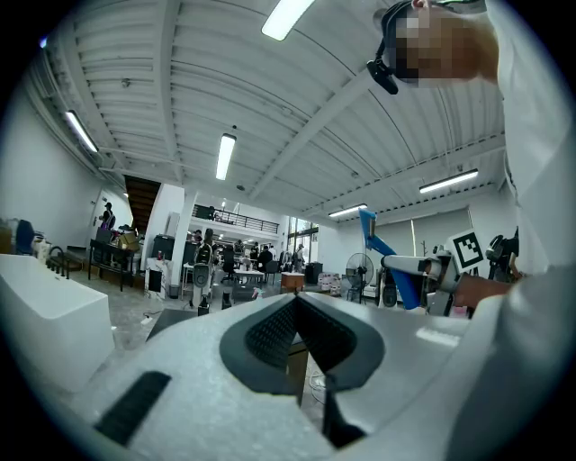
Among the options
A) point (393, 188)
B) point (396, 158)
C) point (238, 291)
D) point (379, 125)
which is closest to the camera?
point (379, 125)

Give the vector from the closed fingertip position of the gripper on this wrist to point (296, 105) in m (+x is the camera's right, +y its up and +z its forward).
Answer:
(0.050, 1.543, 1.193)

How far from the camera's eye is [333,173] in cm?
254.9

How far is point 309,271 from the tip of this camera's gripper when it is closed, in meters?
5.439

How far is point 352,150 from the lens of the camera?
74.70 inches

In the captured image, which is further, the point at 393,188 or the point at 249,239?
the point at 249,239

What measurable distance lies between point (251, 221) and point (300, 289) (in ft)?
10.744

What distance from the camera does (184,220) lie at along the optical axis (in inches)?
110.57

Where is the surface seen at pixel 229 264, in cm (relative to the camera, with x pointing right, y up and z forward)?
(-188.5, -107.7, 386.3)

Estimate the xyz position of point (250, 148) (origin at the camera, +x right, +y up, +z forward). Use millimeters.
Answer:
(-701, 1384, 2064)

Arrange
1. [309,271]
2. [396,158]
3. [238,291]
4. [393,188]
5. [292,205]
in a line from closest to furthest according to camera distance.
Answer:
[396,158] < [393,188] < [238,291] < [292,205] < [309,271]

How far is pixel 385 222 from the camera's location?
4068 millimetres

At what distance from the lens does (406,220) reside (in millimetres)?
3636

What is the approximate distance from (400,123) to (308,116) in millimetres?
1242

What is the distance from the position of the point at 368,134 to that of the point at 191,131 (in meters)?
2.728

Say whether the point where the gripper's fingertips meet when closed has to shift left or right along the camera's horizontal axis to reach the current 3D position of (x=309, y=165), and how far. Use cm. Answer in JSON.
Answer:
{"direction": "right", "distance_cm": 32.0}

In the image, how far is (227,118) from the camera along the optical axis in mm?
1470

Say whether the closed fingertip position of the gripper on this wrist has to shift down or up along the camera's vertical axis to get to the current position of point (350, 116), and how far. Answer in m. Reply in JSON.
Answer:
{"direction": "up", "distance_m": 1.470}

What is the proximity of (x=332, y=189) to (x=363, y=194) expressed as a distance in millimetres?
741

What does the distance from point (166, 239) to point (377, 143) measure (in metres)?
4.766

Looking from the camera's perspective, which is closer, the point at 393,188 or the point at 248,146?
the point at 248,146

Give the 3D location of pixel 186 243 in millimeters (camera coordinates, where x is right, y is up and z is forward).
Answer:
(-2732, -378, 3011)

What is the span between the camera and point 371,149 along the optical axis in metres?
1.802

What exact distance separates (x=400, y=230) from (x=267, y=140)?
182.42 inches

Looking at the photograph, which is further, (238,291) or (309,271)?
(309,271)

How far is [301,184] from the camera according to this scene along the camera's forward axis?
308.0 centimetres

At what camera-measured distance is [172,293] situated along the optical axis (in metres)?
2.231
